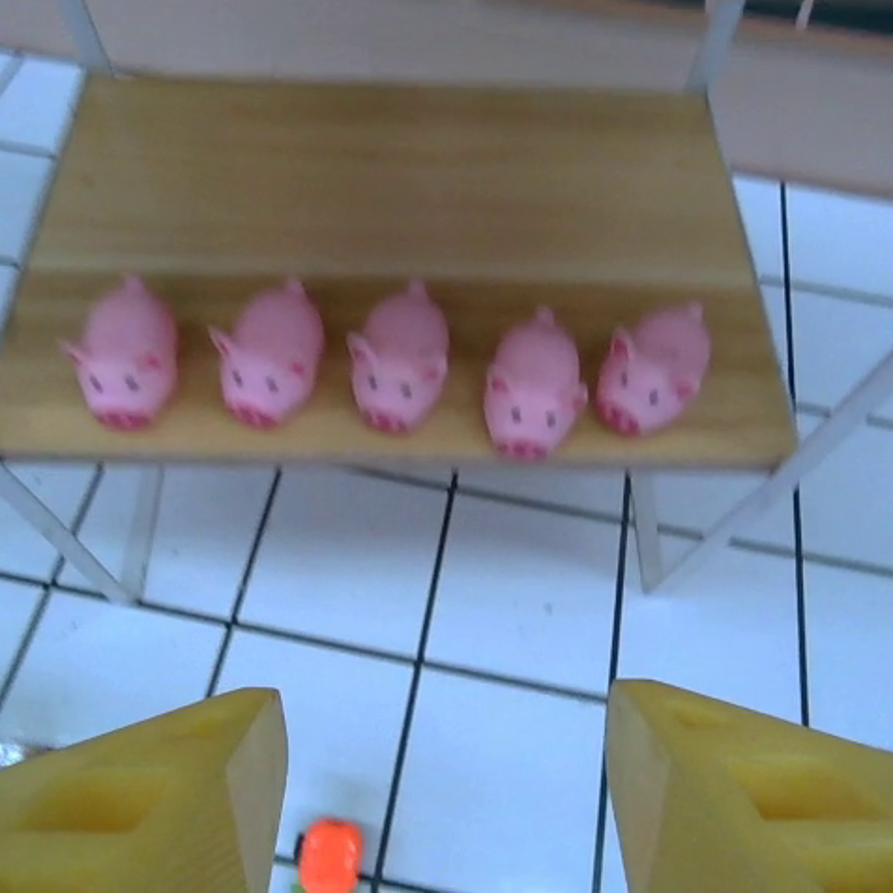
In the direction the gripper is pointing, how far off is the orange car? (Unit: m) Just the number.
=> 0.135
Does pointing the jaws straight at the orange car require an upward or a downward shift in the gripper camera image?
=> down
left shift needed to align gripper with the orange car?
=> Yes.
